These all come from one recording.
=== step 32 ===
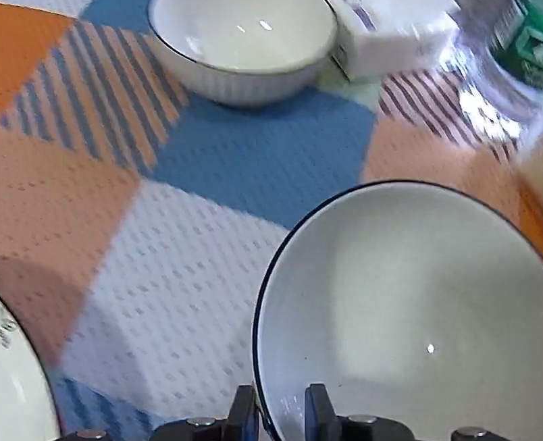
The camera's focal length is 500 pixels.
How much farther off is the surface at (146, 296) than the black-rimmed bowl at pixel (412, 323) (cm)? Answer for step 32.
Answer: 8.0
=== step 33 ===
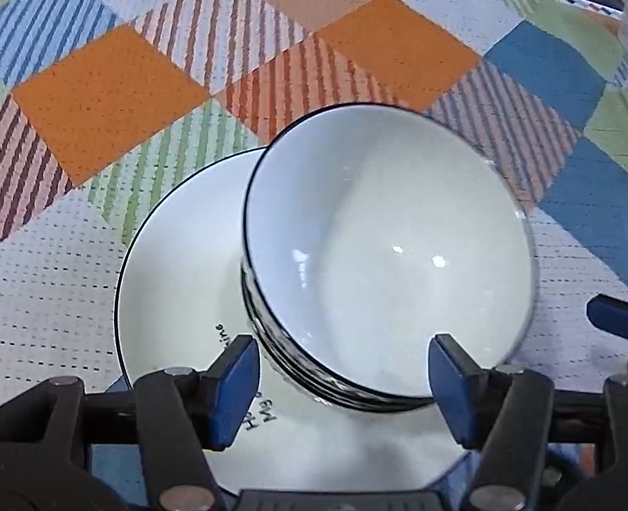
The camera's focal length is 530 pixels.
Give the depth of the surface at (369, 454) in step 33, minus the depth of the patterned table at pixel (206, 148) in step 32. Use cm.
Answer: -6.3
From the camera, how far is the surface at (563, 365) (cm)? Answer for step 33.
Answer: 31.9
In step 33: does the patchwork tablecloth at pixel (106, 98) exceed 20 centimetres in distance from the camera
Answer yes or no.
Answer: Yes
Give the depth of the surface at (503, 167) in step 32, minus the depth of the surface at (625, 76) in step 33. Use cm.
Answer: -16.3
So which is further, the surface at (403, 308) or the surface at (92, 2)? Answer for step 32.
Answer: surface at (92, 2)
